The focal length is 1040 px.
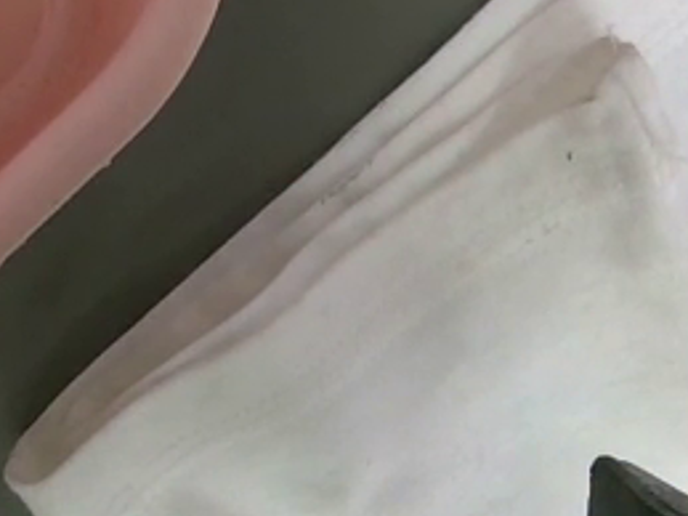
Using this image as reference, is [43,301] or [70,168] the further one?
[43,301]

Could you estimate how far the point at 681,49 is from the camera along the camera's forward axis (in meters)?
0.195

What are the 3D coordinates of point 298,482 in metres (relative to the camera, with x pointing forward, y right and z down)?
(0.181, -0.008, 0.040)

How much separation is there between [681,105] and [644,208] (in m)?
0.023

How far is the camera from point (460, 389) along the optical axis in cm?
18.7

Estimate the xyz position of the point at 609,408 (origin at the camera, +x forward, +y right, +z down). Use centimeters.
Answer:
(19.3, 4.9, 2.8)

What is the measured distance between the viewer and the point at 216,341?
17.6 centimetres

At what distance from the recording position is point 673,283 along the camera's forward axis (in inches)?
7.49

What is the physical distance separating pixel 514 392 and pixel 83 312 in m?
0.078

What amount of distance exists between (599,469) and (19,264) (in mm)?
98

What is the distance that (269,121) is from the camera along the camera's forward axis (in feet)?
0.588

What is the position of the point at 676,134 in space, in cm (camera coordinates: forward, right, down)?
(19.5, 6.0, -2.2)

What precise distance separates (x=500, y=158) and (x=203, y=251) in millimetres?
54

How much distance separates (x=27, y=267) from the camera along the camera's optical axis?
0.564ft

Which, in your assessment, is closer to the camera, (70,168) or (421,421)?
(70,168)

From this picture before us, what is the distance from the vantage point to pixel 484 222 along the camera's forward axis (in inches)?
7.29

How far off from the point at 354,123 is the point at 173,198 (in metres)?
0.034

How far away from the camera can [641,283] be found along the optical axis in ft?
0.620

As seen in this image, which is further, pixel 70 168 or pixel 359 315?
pixel 359 315

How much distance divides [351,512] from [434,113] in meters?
0.072

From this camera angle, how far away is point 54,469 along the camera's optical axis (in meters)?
0.169
